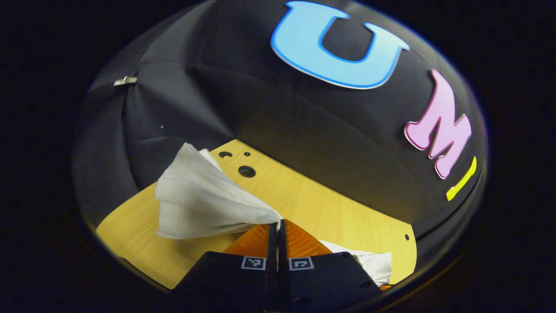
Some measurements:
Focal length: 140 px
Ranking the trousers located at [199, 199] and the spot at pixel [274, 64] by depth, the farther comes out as the spot at pixel [274, 64].
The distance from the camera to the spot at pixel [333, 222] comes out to 35.5 cm.
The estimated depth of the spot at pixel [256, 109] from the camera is 38.6 cm.
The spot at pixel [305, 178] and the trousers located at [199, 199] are 40.7 cm apart.
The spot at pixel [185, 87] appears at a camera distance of 35.8 cm.
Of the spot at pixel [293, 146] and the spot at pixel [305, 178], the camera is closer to the spot at pixel [293, 146].
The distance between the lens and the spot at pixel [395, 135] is 25.7 cm.
